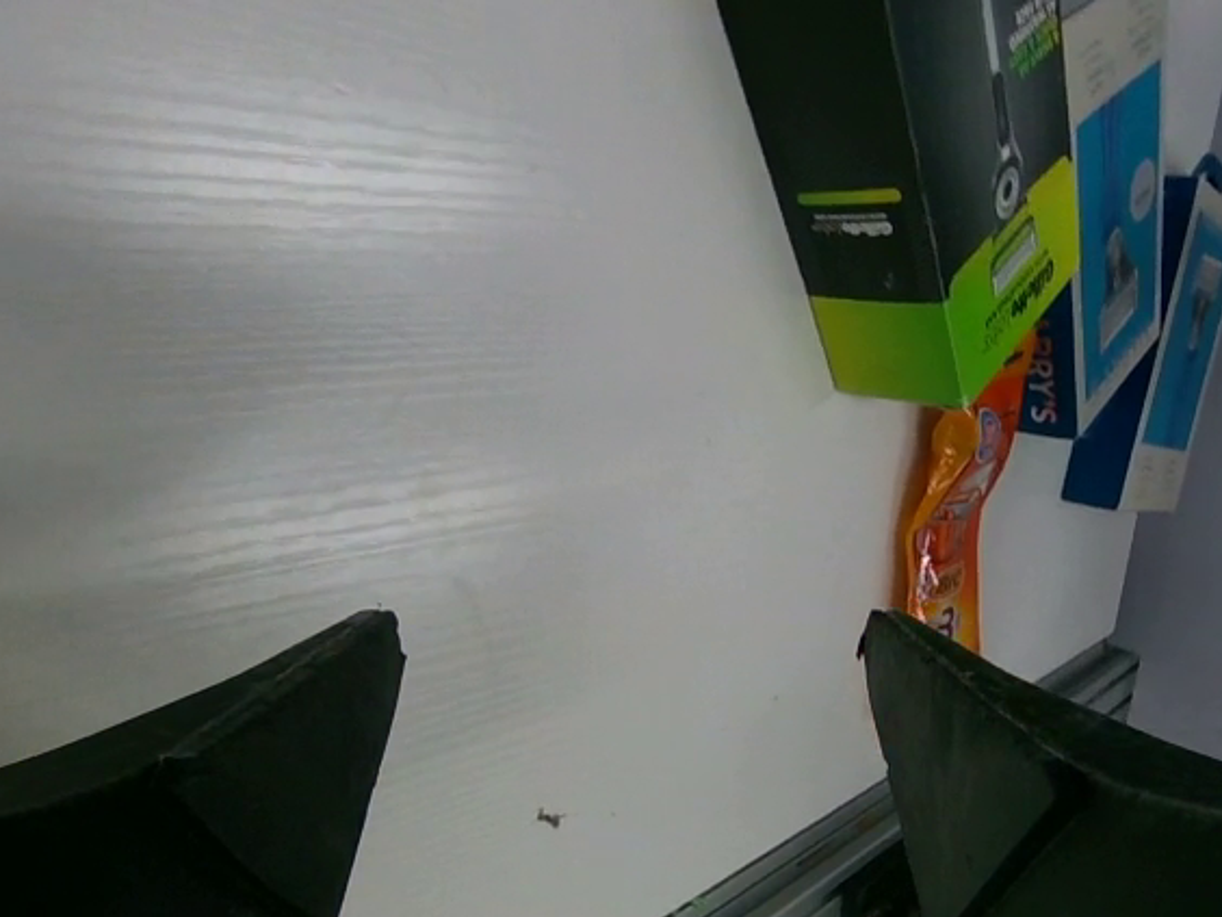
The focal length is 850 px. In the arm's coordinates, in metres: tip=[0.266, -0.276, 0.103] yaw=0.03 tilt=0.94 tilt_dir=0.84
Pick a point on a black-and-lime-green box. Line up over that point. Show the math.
Black-and-lime-green box: at (911, 118)
Where the gripper would land: (390, 528)
Offset right in the picture ≈ 0.133 m
Offset up in the picture ≈ 0.103 m
Picture right, in the arm's axes = (cos(yaw), sin(yaw)) = (cos(0.03), sin(0.03)) = (1.000, 0.030)
Picture up, in the arm's axes = (-sin(yaw), cos(yaw)) = (-0.030, 1.000)
Move = offset right × picture right + offset up × picture up = 0.133 × (1.000, 0.030) + 0.103 × (-0.030, 1.000) = (0.130, 0.107) m
New position = tip + move = (0.266, -0.276) + (0.130, 0.107) = (0.396, -0.169) m
Distance to move = √(0.130² + 0.107²) = 0.168 m
Lined up before the move (within 0.02 m)? 0.168 ≥ 0.02, so no
